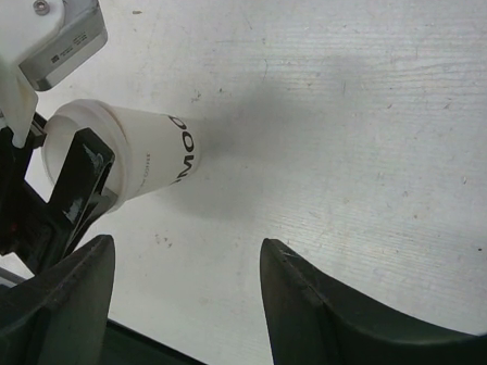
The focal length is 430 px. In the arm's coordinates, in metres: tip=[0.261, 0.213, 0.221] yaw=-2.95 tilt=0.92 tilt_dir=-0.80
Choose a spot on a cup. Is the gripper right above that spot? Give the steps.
Cup: pixel (158, 150)
Where the gripper would land: (355, 185)
Error right in the picture ≈ -0.136 m
Error up in the picture ≈ 0.025 m
Picture right, in the arm's axes = (cos(yaw), sin(yaw)) = (cos(-2.95), sin(-2.95)) = (-0.982, -0.190)
Picture up, in the arm's axes = (-sin(yaw), cos(yaw)) = (0.190, -0.982)
Move = error right × picture right + error up × picture up = -0.136 × (-0.982, -0.190) + 0.025 × (0.190, -0.982) = (0.138, 0.001) m
New position = tip + move = (0.261, 0.213) + (0.138, 0.001) = (0.399, 0.214) m
Distance to move = √(0.138² + 0.001²) = 0.138 m
Lined up (within 0.02 m)? 0.138 ≥ 0.02, so no
